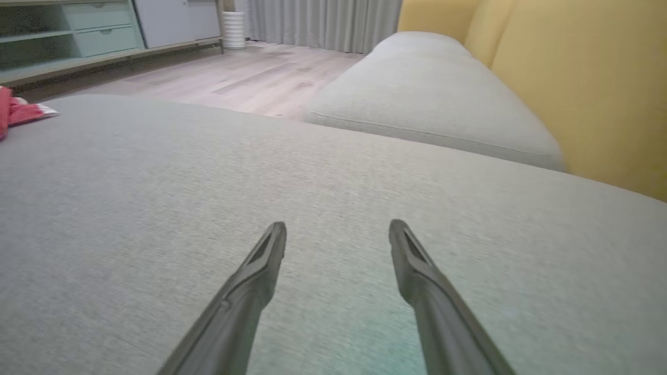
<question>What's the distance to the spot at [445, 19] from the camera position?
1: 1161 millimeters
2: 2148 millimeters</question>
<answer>2: 2148 millimeters</answer>
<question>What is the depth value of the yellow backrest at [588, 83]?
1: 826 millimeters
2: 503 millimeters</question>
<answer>2: 503 millimeters</answer>
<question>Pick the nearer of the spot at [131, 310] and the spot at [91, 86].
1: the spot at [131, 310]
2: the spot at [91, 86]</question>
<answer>1: the spot at [131, 310]</answer>
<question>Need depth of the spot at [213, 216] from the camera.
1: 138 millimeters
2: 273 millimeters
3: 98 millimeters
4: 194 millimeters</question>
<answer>4: 194 millimeters</answer>
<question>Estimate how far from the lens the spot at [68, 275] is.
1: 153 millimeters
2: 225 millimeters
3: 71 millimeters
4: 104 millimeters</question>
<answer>1: 153 millimeters</answer>
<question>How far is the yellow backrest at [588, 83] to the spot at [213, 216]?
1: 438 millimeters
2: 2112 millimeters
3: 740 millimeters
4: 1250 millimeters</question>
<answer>3: 740 millimeters</answer>
